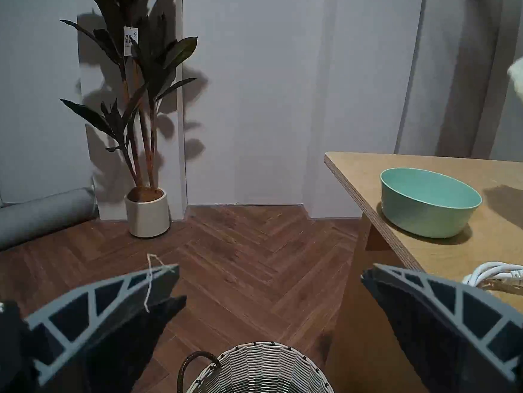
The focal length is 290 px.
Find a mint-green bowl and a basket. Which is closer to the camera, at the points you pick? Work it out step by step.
Mint-green bowl: at (418, 212), depth ≈ 30.0 cm
Basket: at (261, 387), depth ≈ 65.0 cm
Comparison: 30.0 < 65.0
Closer: mint-green bowl
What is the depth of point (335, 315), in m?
1.136
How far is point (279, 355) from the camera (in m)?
0.637
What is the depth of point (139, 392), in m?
0.773
